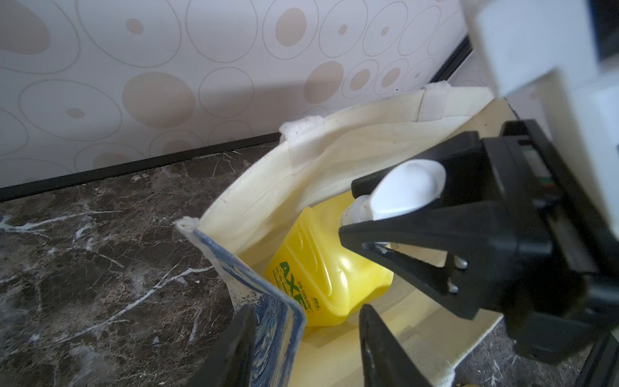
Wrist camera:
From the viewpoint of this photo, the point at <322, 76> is 49 cm away.
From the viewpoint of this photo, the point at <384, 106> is 20 cm away.
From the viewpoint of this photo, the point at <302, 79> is 47 cm away.
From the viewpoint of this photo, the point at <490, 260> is 9 cm away.
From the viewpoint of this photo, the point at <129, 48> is 29 cm away.
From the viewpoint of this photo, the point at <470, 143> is 12 cm away.
